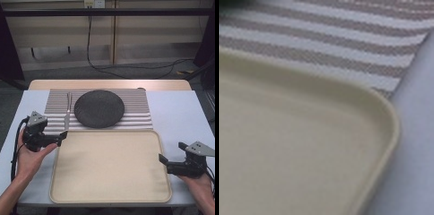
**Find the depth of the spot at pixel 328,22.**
29.1cm.

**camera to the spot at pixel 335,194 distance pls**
18.6cm.

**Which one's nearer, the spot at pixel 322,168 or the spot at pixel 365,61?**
The spot at pixel 322,168.

